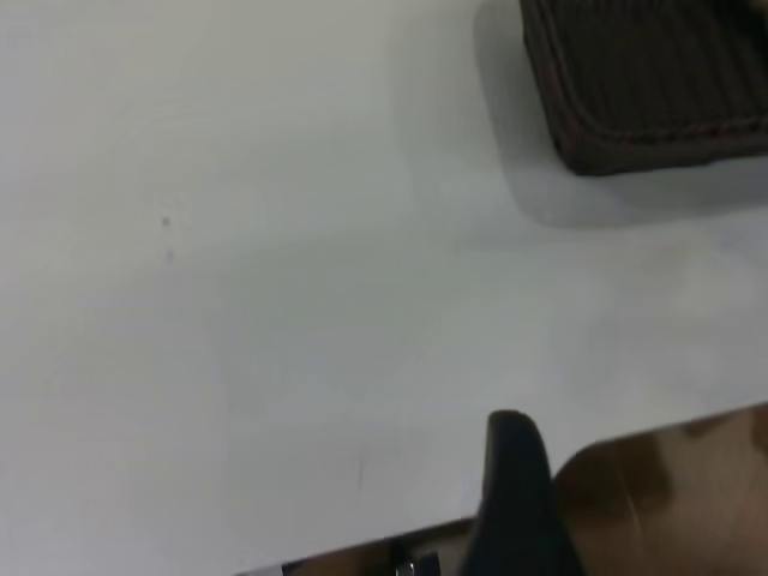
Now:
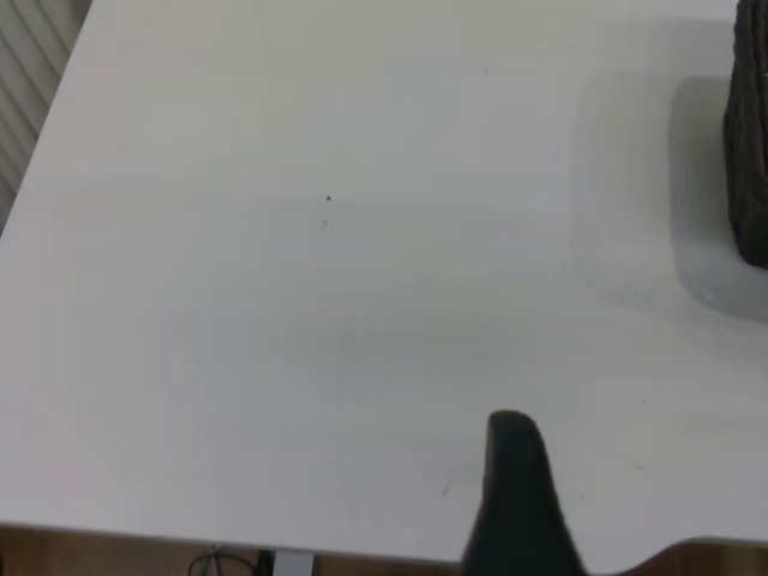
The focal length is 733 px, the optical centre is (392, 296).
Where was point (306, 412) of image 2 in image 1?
[207, 442]
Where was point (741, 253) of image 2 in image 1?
[568, 166]
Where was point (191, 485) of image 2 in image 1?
[116, 548]
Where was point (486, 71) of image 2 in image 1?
[286, 40]
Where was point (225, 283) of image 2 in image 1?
[85, 338]
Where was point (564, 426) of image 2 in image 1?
[450, 378]
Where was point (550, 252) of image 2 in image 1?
[396, 214]
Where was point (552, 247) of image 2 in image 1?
[397, 208]
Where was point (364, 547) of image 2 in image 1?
[299, 550]
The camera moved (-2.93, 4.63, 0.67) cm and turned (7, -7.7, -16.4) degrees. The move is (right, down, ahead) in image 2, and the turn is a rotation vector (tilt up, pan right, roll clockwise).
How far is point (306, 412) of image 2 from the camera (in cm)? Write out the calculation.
Same point in image 1: (207, 442)
Lens distortion: small
Corrected for the turn = (207, 442) rotated by (-7, 7.7, 16.4) degrees = (258, 486)
Parallax in y = 486 - 412 = 74 px
Pixels from centre = 486 - 296 = 190 px
Depth = (focal length * move down - pixels from centre * move ahead) / parallax = (733 * 4.63 - 190 * 0.67) / 74 = (3393.79 - 127.3) / 74 = 3266.49 / 74 = 44.1 cm
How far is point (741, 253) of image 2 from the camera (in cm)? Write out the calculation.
Same point in image 1: (568, 166)
Lens distortion: small
Corrected for the turn = (568, 166) rotated by (-7, 7.7, 16.4) degrees = (691, 323)
Parallax in y = 323 - 253 = 70 px
Pixels from centre = 323 - 296 = 27 px
Depth = (focal length * move down - pixels from centre * move ahead) / parallax = (733 * 4.63 - 27 * 0.67) / 70 = (3393.79 - 18.09) / 70 = 3375.7 / 70 = 48.2 cm
